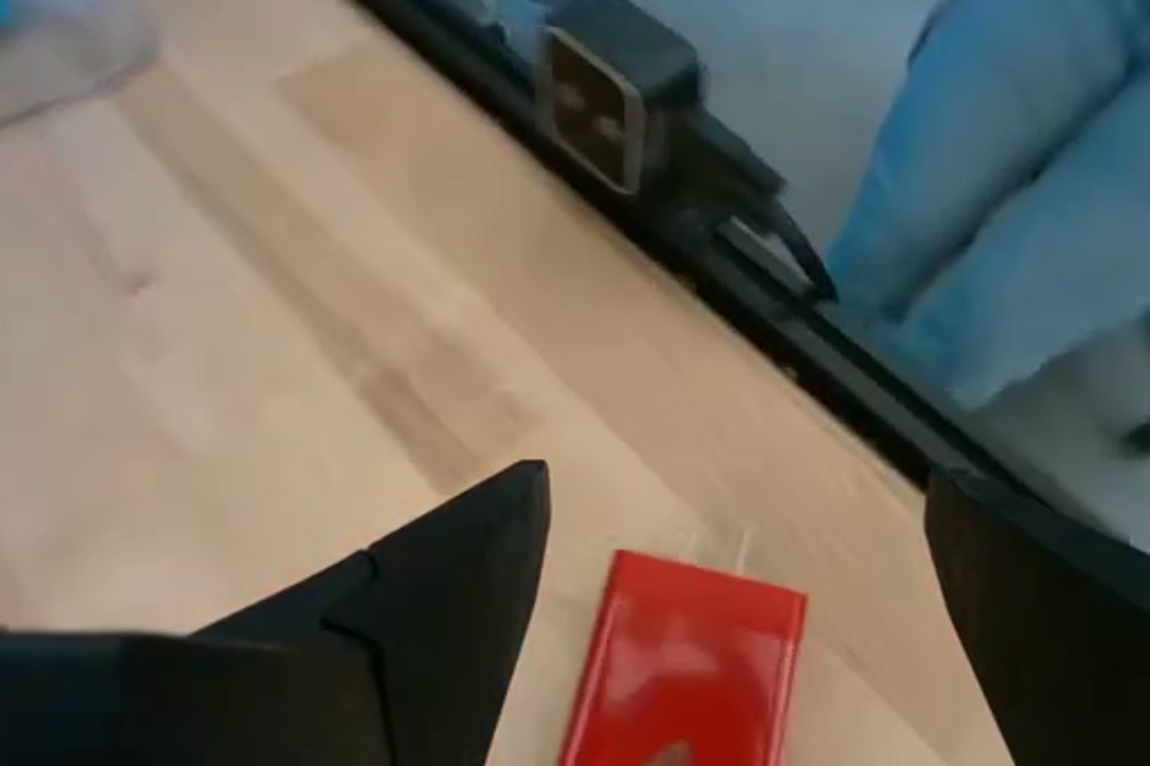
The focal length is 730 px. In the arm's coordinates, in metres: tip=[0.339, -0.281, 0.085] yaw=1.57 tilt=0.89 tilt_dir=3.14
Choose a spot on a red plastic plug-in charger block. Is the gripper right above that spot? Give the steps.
Red plastic plug-in charger block: pixel (684, 699)
Going straight down, the gripper lands at: (713, 597)
Offset right in the picture ≈ -0.007 m
Offset up in the picture ≈ -0.021 m
Picture right, in the arm's axes = (cos(yaw), sin(yaw)) = (cos(1.57), sin(1.57)) = (0.001, 1.000)
Picture up, in the arm's axes = (-sin(yaw), cos(yaw)) = (-1.000, 0.001)
Move = offset right × picture right + offset up × picture up = -0.007 × (0.001, 1.000) + (-0.021) × (-1.000, 0.001) = (0.021, -0.007) m
New position = tip + move = (0.339, -0.281) + (0.021, -0.007) = (0.360, -0.288) m
Length of the move = √(0.021² + (-0.007)²) = 0.022 m
Lined up (within 0.02 m)? 0.022 ≥ 0.02, so no
